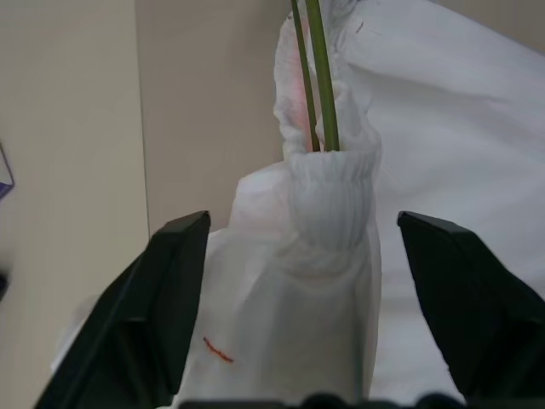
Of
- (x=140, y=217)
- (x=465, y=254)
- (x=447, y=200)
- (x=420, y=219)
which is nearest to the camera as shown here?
(x=465, y=254)

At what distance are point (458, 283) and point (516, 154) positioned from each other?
0.670 feet

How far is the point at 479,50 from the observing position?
0.814ft

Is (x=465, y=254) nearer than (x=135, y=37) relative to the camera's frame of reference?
Yes

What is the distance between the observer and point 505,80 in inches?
9.36

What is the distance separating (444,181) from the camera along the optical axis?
23.5cm

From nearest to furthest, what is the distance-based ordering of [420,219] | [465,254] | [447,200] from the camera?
[465,254] < [420,219] < [447,200]

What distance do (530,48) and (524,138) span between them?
71 mm

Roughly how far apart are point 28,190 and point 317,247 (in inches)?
16.29

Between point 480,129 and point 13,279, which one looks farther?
point 13,279

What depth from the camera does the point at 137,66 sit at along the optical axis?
1.219ft

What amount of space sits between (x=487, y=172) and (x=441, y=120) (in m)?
0.050

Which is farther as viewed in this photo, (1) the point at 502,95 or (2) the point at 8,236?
(2) the point at 8,236

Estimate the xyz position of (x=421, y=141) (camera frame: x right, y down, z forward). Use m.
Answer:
(0.112, -0.049, 0.247)

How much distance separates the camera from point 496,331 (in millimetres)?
63

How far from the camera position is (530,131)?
22.5cm

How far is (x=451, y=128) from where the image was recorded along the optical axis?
0.795 ft

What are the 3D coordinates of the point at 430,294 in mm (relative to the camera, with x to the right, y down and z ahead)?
(41, 23, 86)

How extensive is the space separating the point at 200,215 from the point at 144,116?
29.5 centimetres

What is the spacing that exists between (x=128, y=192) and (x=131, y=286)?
28.6cm

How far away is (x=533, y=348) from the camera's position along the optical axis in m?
0.060

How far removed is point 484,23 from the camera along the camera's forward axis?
0.833ft

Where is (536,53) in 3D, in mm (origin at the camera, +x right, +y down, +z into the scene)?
(191, -111, 236)
